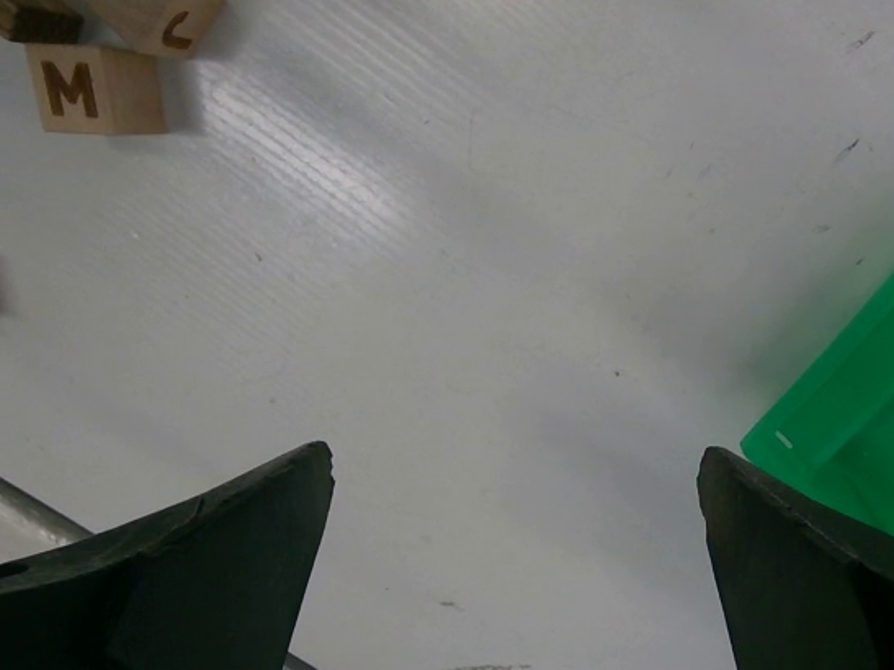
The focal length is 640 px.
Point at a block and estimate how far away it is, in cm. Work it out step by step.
Pixel: (92, 89)
Endpoints: (96, 46), (96, 133)
Span in pixels = 133 − 46 = 87 px
Actual span ≈ 2.9 cm
Distance from the camera = focal length × actual span ÷ span in pixels = 640 × 2.9 ÷ 87 = 21.3 cm
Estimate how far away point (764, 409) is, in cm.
27.8
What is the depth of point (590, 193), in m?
0.253
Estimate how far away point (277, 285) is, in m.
0.282
